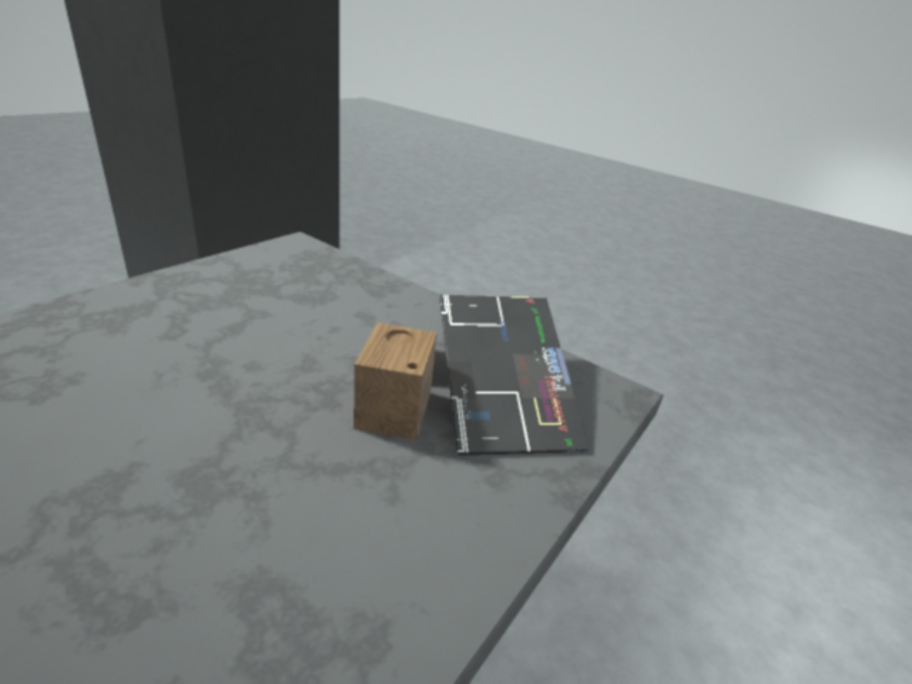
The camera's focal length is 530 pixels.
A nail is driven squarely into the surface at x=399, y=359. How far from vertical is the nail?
1 degree

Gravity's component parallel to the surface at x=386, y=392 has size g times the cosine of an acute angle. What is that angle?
0 degrees

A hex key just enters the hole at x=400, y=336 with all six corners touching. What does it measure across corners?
25 mm

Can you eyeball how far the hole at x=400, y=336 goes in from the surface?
4 mm

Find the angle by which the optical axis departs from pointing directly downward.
58 degrees

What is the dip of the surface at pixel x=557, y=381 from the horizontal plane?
20 degrees

